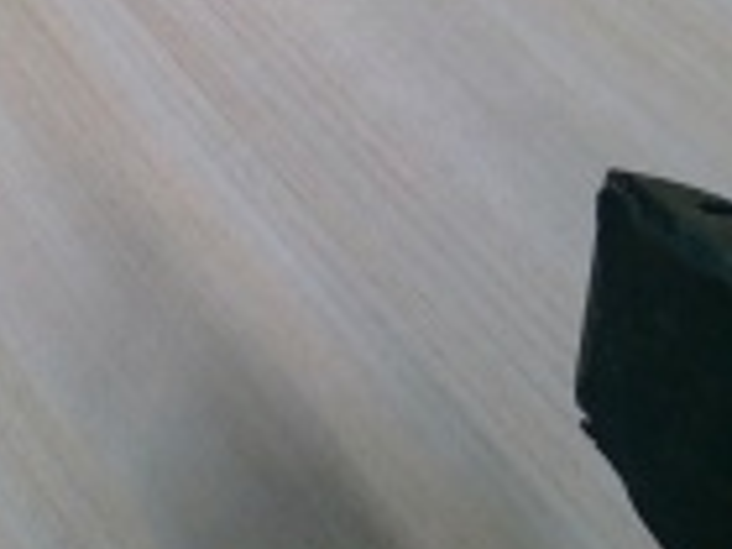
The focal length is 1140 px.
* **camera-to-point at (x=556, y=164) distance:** 149mm
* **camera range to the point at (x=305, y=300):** 142mm
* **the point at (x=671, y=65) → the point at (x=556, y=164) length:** 21mm
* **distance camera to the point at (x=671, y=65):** 154mm
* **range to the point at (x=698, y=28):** 156mm
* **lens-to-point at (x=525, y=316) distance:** 141mm
